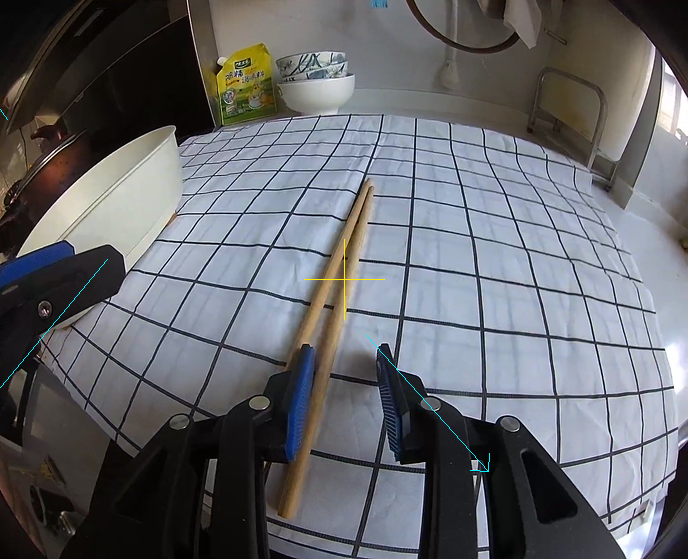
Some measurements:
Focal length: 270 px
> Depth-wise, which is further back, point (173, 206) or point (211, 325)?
Point (173, 206)
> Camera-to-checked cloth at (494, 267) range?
6.2 inches
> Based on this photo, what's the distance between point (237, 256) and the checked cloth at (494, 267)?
7.1 inches
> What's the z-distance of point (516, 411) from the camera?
4.0 inches
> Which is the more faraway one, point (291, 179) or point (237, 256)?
Point (291, 179)
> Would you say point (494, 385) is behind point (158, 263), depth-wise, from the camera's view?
No
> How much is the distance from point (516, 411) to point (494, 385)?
0.7 inches
